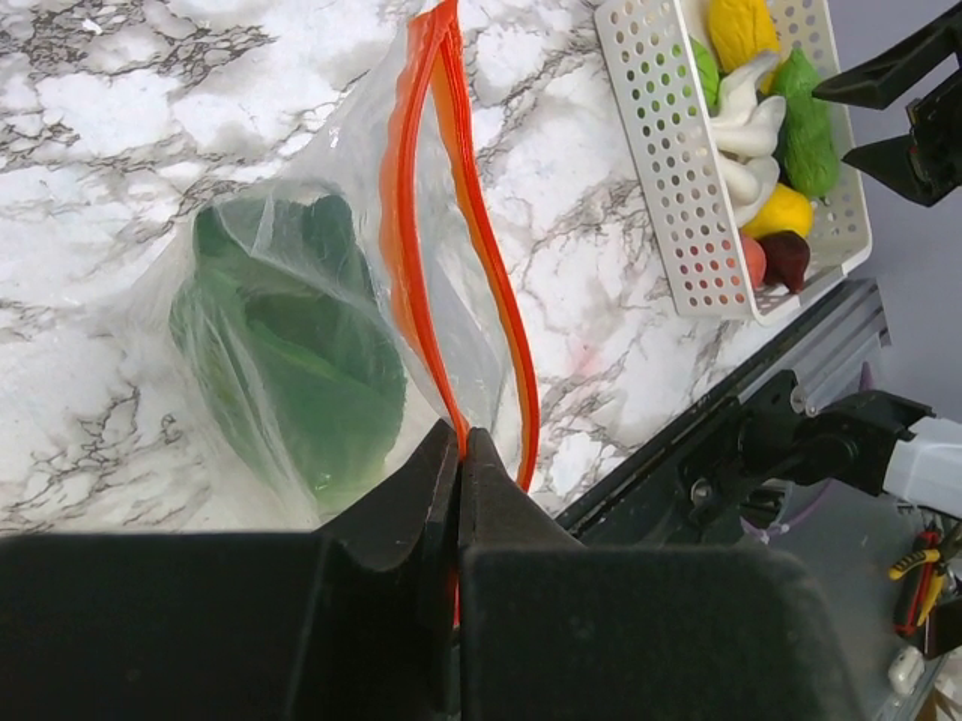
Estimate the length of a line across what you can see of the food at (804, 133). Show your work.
True span ≈ 12.9 cm
Endpoints: (789, 56), (818, 197)
Apparent span = √((818 - 789)² + (197 - 56)²) = 144 px
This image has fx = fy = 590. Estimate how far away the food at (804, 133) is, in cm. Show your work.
Depth = focal length × true span / apparent span = 590 × 12.9 / 144 = 52.9 cm
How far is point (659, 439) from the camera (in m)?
0.527
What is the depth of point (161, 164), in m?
0.314
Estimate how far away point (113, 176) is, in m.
0.302
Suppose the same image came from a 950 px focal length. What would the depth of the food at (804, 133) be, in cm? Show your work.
Depth = focal length × true span / apparent span = 950 × 12.9 / 144 = 85.1 cm
